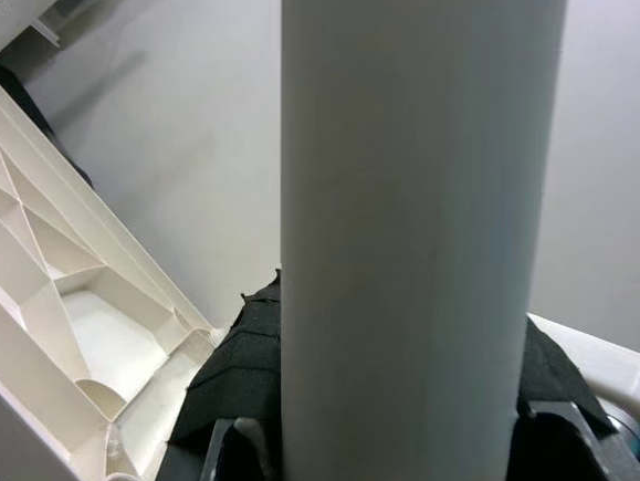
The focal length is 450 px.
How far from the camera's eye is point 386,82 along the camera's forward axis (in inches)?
2.14

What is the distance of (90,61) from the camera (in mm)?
749

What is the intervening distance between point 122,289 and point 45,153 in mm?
201

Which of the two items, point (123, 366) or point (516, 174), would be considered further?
point (123, 366)

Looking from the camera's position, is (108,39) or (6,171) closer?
(6,171)

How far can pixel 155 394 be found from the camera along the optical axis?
38.7 centimetres

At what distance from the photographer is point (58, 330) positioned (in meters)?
0.32

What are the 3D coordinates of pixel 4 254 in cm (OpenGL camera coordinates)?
(-23.4, -1.1, -33.9)

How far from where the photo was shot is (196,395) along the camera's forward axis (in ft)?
0.21

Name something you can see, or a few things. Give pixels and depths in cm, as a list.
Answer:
- leg (419,247): 5.7 cm

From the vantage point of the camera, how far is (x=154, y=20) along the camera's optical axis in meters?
0.75

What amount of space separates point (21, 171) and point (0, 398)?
11.28 inches

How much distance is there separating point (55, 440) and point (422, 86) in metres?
0.28

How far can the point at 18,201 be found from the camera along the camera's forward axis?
40.2cm

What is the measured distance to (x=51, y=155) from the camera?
0.54 meters

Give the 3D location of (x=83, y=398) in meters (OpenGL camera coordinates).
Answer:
(-0.149, -0.100, -0.284)

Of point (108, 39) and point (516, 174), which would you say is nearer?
point (516, 174)

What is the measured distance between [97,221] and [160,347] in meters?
0.17
